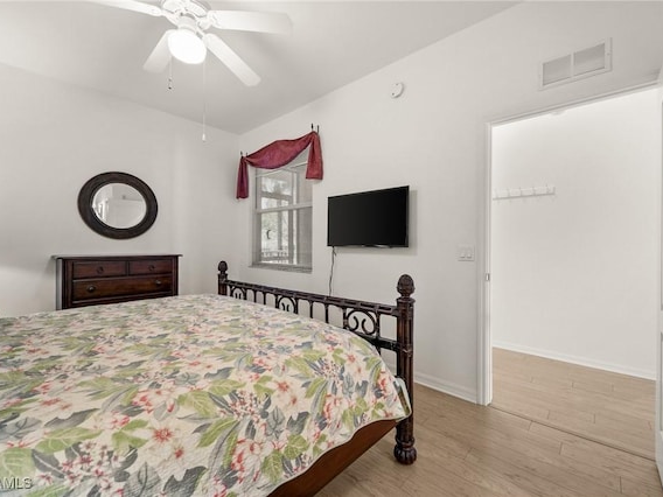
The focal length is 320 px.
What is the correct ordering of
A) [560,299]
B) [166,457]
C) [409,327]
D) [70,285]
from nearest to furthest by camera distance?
[166,457] → [409,327] → [70,285] → [560,299]

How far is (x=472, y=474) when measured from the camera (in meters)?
1.57

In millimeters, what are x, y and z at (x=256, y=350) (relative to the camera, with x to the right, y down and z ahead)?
(-291, 392, 1214)

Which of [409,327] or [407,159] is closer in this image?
[409,327]

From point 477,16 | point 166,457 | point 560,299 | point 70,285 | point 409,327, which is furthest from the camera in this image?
point 560,299

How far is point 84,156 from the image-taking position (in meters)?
3.09

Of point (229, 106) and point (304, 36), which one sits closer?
point (304, 36)

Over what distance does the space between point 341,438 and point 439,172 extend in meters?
2.00

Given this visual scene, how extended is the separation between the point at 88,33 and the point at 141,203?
64.0 inches

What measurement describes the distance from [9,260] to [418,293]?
11.6 feet

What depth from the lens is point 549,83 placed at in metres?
2.03

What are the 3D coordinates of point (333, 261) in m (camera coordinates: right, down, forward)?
(0.01, 0.14, 3.24)

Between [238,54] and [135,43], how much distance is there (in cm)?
77

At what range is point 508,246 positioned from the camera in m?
3.56

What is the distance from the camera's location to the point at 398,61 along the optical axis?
2715 mm

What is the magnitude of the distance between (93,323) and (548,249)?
3.83 metres

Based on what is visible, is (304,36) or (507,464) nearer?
(507,464)

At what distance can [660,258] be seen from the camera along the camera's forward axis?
156 centimetres

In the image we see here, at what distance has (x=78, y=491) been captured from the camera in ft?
2.18

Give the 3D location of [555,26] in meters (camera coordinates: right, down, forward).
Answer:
(1.37, -1.37, 1.99)

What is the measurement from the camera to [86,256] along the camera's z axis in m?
2.96

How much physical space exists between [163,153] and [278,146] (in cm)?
133

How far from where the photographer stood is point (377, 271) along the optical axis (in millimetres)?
2886
